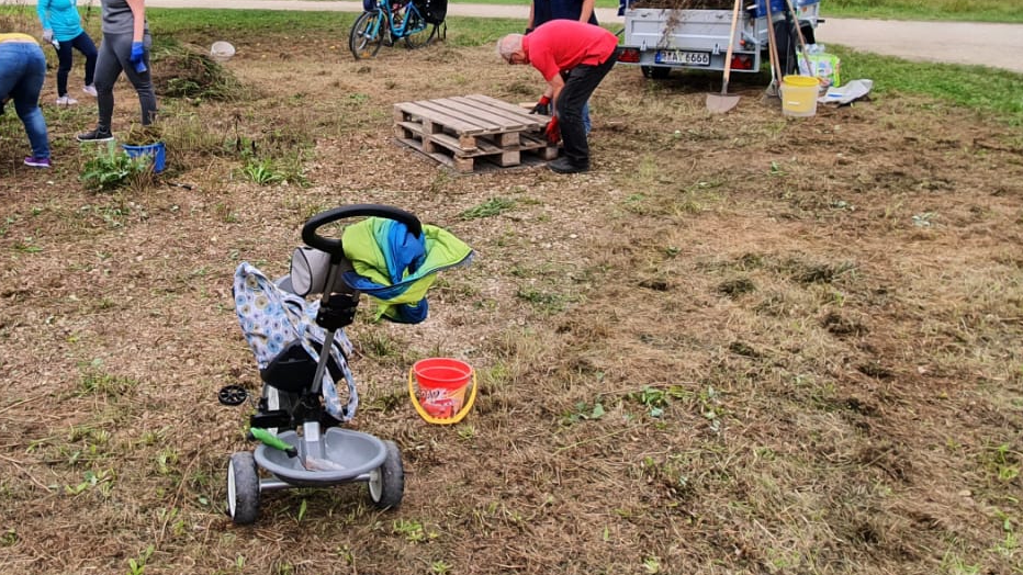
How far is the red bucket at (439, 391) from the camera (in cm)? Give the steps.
Opposite edges: (409, 390), (477, 390)
True span ≈ 25.0 cm
Apparent span = 477 - 409 = 68 px
Focal length ≈ 980 px
Depth = focal length · true span / apparent span = 980 · 25.0 / 68 = 360.3 cm
